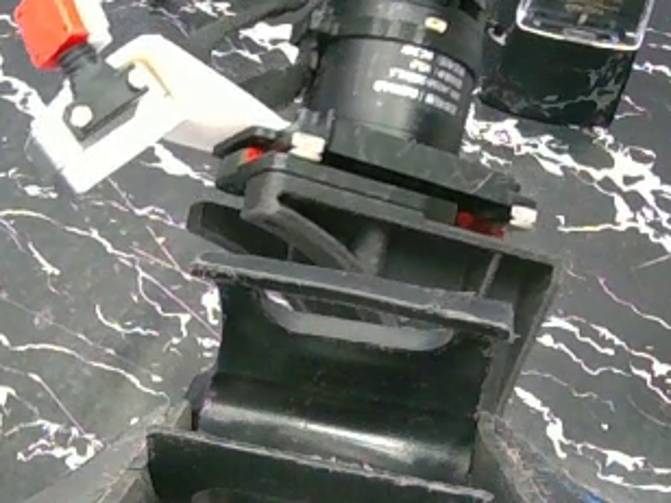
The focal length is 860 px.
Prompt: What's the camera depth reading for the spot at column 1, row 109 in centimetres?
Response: ~55.0 cm

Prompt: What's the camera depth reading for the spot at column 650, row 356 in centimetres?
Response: ~50.6 cm

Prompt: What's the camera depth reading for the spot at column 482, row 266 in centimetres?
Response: ~26.2 cm

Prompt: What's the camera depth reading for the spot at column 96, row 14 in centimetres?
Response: ~24.1 cm

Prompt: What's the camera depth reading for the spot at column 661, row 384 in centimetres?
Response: ~49.8 cm

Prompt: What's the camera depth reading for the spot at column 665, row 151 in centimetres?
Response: ~58.5 cm

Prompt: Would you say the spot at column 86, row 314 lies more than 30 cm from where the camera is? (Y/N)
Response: Y

